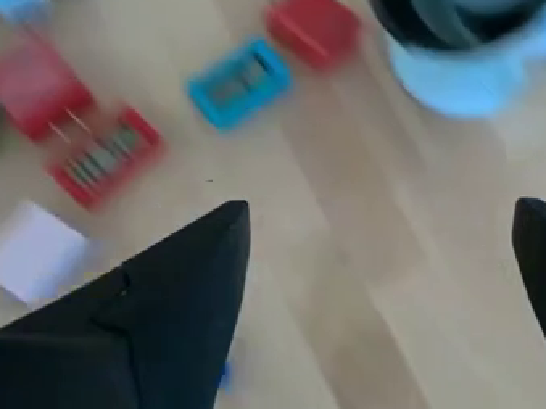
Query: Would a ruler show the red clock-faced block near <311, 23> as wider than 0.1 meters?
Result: no
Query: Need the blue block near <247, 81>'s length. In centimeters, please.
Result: ~7 centimeters
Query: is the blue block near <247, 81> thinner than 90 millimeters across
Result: yes
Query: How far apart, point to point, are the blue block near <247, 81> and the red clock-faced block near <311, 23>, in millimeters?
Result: ~60 millimeters
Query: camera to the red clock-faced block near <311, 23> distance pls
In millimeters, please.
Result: ~365 millimeters
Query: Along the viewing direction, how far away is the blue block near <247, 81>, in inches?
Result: ~14 inches
